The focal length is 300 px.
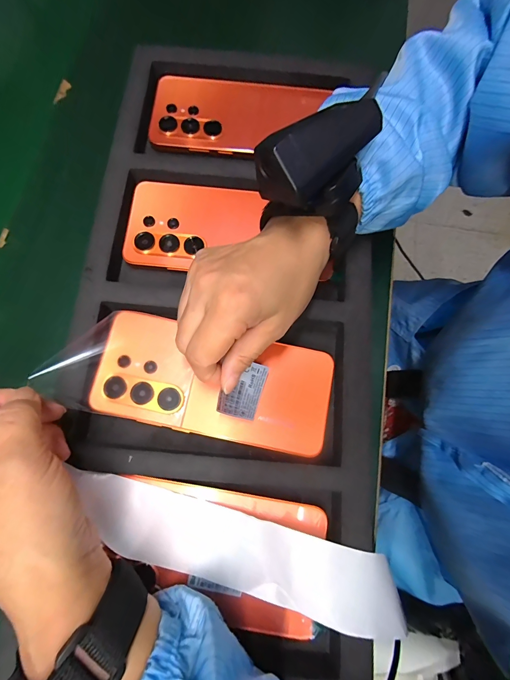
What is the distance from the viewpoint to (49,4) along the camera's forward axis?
0.85 m

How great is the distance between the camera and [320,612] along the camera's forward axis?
0.601 feet

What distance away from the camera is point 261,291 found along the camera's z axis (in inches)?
6.61

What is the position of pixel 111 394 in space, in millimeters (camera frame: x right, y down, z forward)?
(-104, 39, 215)

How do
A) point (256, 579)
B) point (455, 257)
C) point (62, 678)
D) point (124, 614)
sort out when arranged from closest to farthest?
point (62, 678)
point (124, 614)
point (256, 579)
point (455, 257)

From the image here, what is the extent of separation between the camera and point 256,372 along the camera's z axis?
0.714ft

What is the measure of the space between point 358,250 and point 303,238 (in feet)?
0.24

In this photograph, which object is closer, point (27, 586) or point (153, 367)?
point (27, 586)

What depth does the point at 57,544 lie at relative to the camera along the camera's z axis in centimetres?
12.8

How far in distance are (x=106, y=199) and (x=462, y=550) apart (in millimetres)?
370

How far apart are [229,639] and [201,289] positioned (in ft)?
0.61

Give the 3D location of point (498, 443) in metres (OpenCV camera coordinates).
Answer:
(0.168, 0.071, 0.216)

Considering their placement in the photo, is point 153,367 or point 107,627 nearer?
point 107,627

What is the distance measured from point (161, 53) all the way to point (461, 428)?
0.41 metres

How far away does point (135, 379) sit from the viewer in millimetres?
220

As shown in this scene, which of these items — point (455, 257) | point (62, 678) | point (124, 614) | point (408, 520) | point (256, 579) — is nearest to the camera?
point (62, 678)

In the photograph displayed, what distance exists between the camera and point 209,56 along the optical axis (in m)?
0.28

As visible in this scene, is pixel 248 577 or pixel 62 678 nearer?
pixel 62 678

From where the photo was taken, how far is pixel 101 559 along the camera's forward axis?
0.15m

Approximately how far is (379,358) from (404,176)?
6.40 inches

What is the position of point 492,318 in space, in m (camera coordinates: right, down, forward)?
(0.169, -0.015, 0.224)

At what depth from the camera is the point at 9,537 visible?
4.83 inches

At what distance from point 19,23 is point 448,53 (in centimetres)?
194.8
